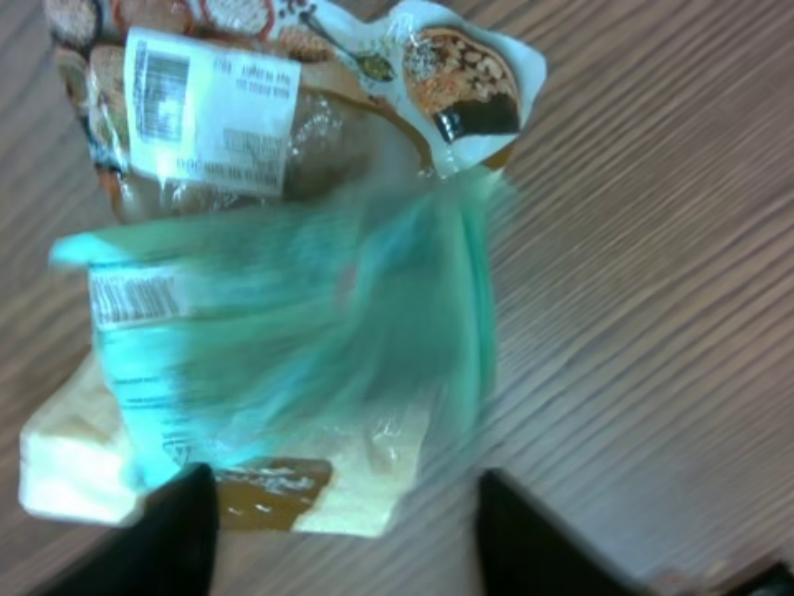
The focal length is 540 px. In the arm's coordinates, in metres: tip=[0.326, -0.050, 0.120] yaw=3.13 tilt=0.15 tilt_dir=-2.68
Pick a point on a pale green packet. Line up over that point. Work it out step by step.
Pale green packet: at (283, 315)
Where the gripper would land: (315, 306)
Gap right in the image: about -0.010 m
Gap up in the image: about -0.001 m
Image right, in the arm's axes = (cos(yaw), sin(yaw)) = (cos(3.13), sin(3.13)) = (-1.000, 0.012)
Image up, in the arm's axes = (-sin(yaw), cos(yaw)) = (-0.012, -1.000)
Move = gap right * image right + gap up * image up = -0.010 * (-1.000, 0.012) + (-0.001) * (-0.012, -1.000) = (0.010, 0.001) m
Target = tip + move = (0.326, -0.050) + (0.010, 0.001) = (0.336, -0.049) m
Length of the move = sqrt(0.010^2 + 0.001^2) = 0.010 m
Lined up to begin with (within 0.02 m)? 0.010 < 0.02, so yes
